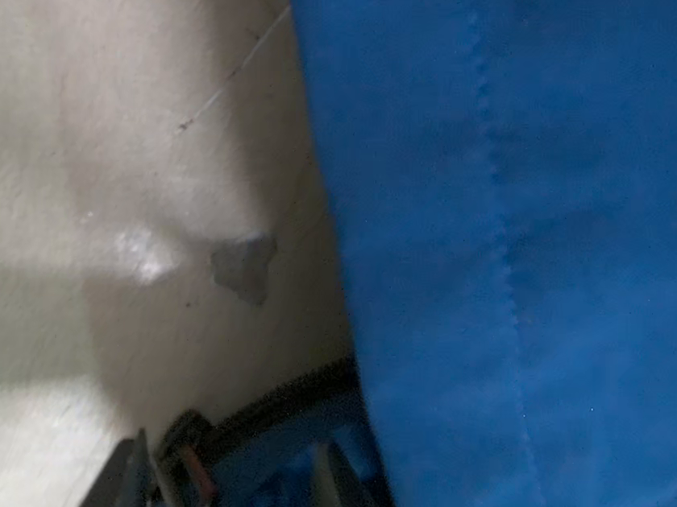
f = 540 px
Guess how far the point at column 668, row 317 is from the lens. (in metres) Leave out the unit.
0.107
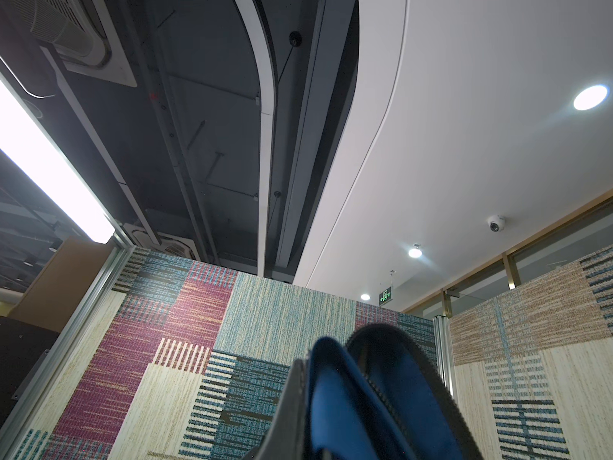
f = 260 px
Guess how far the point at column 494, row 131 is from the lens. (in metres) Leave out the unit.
1.456
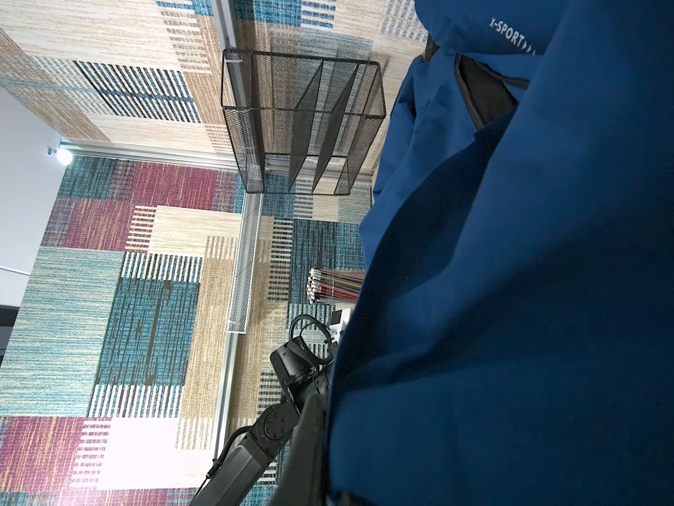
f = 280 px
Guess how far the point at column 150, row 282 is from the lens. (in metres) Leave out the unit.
0.785
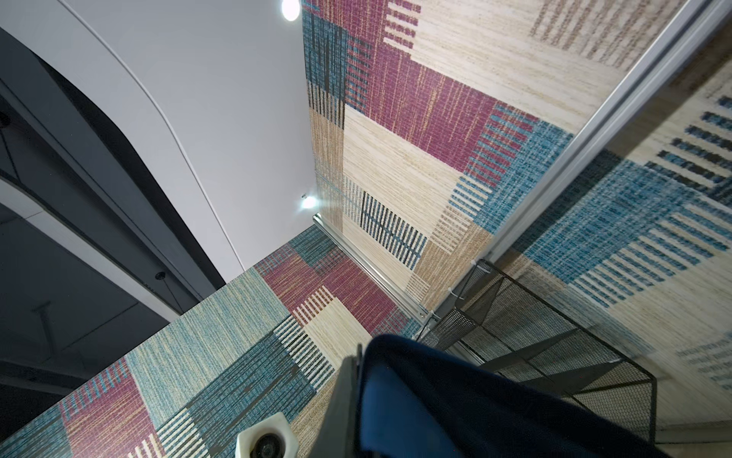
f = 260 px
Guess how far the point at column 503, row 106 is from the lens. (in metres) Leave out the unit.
0.382
